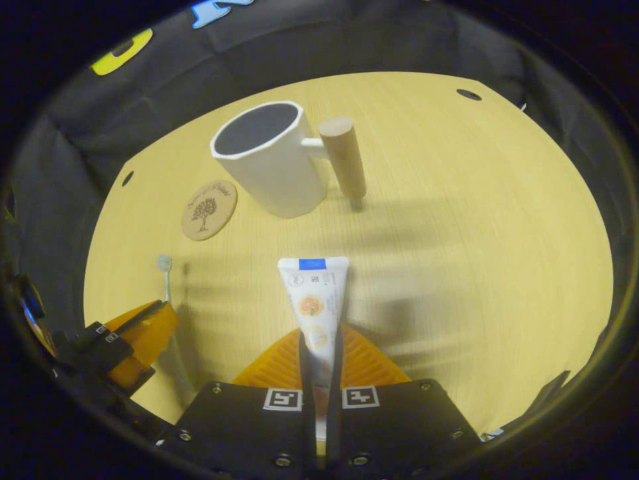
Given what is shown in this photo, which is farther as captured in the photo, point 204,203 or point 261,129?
point 204,203

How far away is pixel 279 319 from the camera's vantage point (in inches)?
6.74

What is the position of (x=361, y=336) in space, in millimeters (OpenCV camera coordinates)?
(27, 70, 123)

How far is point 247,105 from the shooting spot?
0.360 m

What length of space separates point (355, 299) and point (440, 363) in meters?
0.100

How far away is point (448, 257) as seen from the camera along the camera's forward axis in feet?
0.527

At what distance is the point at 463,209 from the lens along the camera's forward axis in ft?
0.569

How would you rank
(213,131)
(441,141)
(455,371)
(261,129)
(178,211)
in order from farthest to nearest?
(213,131)
(178,211)
(441,141)
(261,129)
(455,371)

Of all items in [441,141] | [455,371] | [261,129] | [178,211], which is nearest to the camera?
[455,371]

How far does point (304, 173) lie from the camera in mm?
160

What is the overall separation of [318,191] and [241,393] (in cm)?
18.0

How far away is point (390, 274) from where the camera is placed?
16.7 centimetres

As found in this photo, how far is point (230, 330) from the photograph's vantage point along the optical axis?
6.91 inches

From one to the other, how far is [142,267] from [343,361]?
31.4 centimetres

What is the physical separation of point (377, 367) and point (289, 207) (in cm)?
15.8

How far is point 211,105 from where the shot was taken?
0.433 meters

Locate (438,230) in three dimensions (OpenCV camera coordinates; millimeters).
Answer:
(107, -10, 172)

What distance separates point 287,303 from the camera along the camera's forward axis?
0.176m

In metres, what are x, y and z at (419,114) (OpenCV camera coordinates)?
(0.147, -0.212, 0.240)

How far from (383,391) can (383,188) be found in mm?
192

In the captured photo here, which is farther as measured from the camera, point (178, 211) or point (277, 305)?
point (178, 211)

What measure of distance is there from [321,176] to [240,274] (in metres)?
0.130

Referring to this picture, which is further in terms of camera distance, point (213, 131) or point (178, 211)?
point (213, 131)
